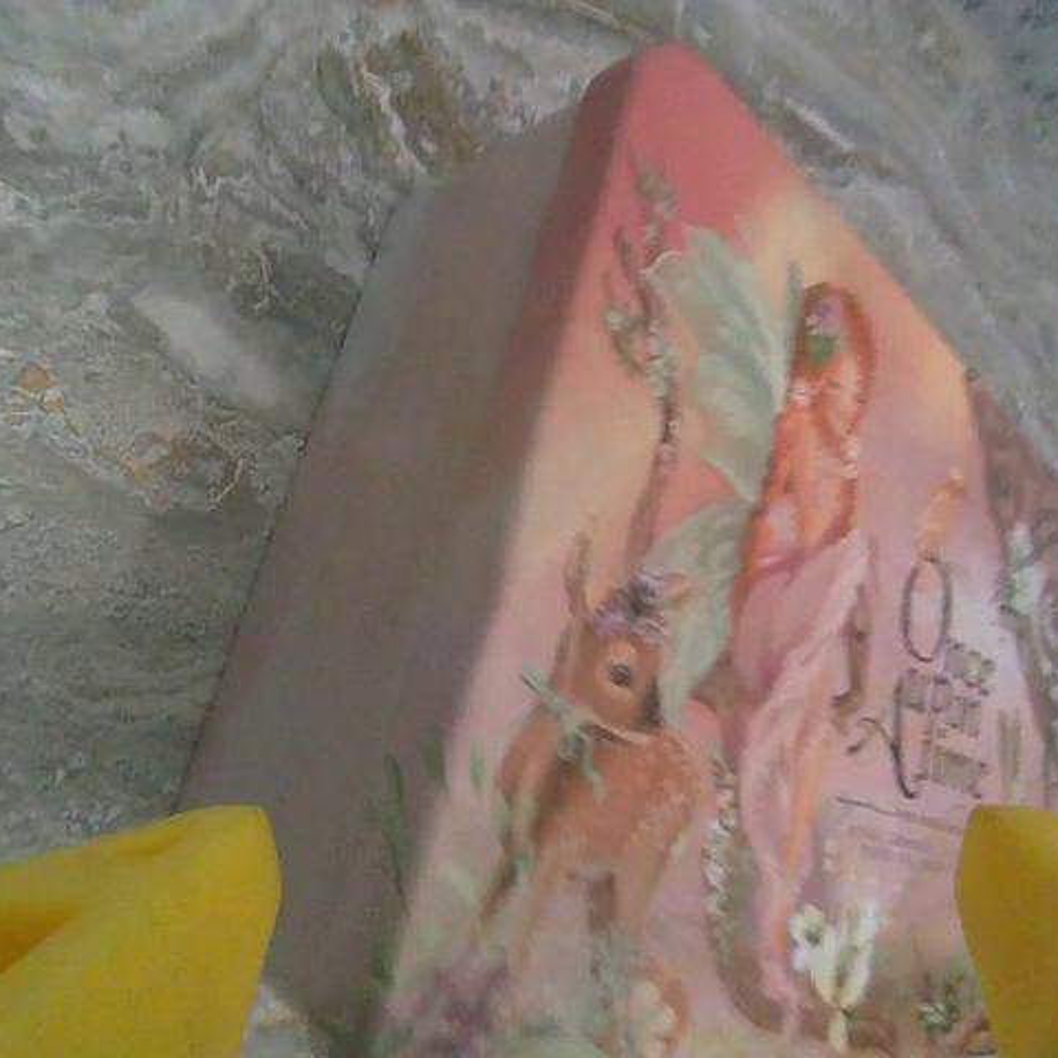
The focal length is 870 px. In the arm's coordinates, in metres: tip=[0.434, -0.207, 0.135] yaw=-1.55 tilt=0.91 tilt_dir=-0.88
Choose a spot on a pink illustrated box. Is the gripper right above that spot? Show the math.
Pink illustrated box: pixel (653, 638)
Spot straight below the gripper: (416, 793)
Error right in the image ~ 0.041 m
Error up in the image ~ 0.020 m
Image right, in the arm's axes = (cos(yaw), sin(yaw)) = (cos(-1.55), sin(-1.55)) = (0.021, -1.000)
Image up, in the arm's axes = (-sin(yaw), cos(yaw)) = (1.000, 0.021)
Move = error right * image right + error up * image up = 0.041 * (0.021, -1.000) + 0.020 * (1.000, 0.021) = (0.021, -0.041) m
Target = tip + move = (0.434, -0.207) + (0.021, -0.041) = (0.455, -0.248) m
Distance to move = sqrt(0.021**2 + (-0.041)**2) = 0.046 m
Lined up (within 0.02 m)? 0.046 >= 0.02, so no
